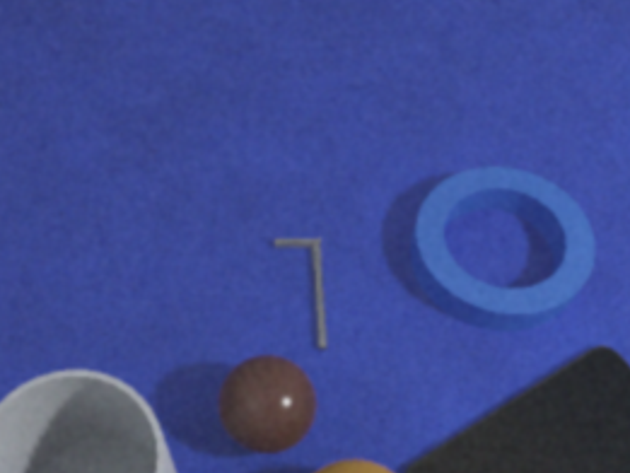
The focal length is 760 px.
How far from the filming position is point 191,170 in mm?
550

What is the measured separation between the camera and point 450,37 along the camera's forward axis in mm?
634

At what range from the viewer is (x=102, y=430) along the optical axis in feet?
1.400

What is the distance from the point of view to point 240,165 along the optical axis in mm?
555

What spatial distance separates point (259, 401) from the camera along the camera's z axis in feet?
1.313

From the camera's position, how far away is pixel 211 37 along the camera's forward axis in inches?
24.50

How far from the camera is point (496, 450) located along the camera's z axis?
0.443 m

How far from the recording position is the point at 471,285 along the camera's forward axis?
48.3cm
